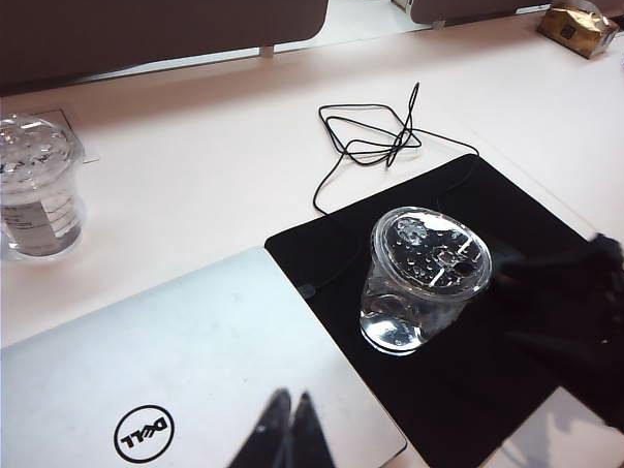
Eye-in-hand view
**Question:** Is the separation between the cup located at (430,269) and the tool tip below 10 centimetres? Answer yes or no.
**Answer:** no

**Question:** Compute the distance along the gripper's forward axis from the finger tips to the laptop located at (161,379). I need it in centimetres. Tell me briefly.
**Answer:** 19.5 centimetres or so.

**Question:** How far sideways must you move the gripper to be aligned with the laptop located at (161,379), in centimetres? Tell me briefly.
**Answer:** Roughly 13.1 centimetres to the left for the laptop located at (161,379).

